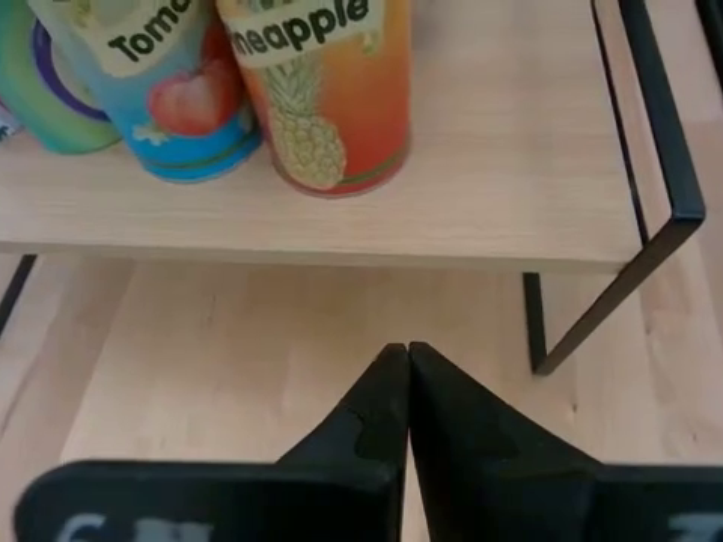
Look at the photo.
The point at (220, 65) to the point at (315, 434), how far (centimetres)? 17.3 cm.
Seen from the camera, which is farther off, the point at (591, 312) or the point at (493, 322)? The point at (493, 322).
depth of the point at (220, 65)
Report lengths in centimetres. 19.5 cm.
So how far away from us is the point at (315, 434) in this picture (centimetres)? 6.5 cm.
